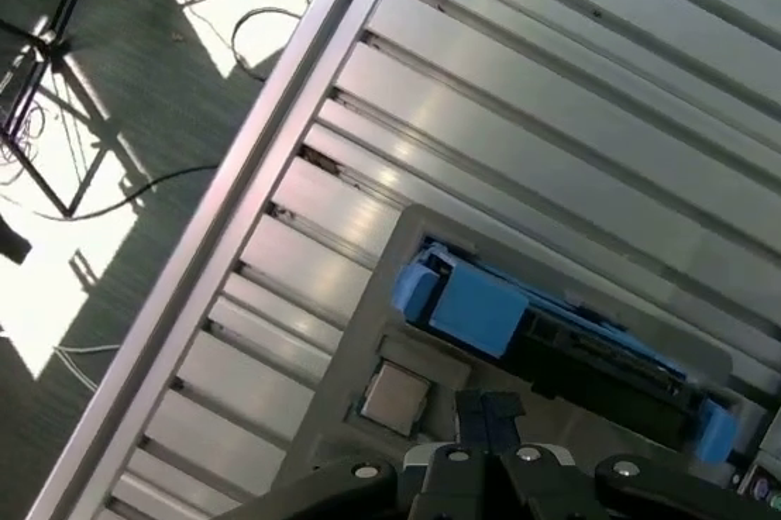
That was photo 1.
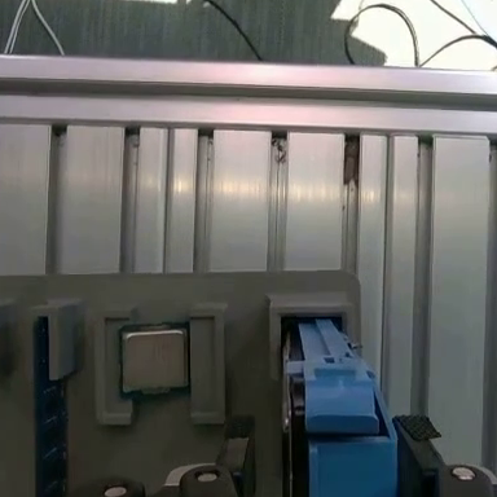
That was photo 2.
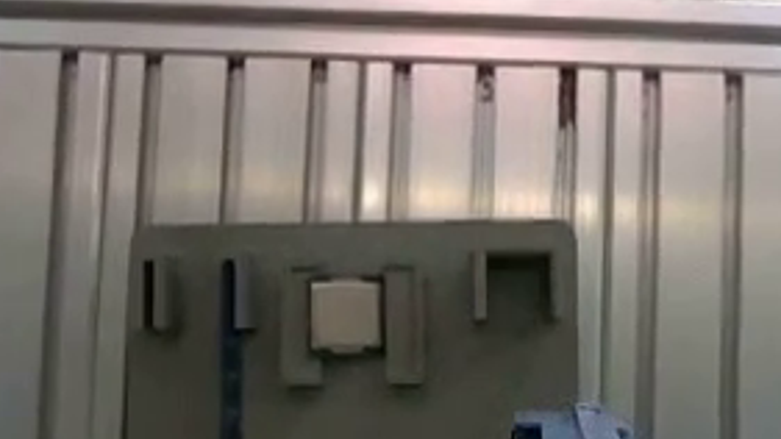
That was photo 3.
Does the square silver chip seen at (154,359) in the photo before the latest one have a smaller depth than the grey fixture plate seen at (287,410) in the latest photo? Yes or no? yes
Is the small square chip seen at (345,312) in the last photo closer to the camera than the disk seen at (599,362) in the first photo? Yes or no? no
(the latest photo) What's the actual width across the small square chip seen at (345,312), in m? roughly 0.031 m
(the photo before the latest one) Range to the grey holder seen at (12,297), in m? roughly 0.266 m
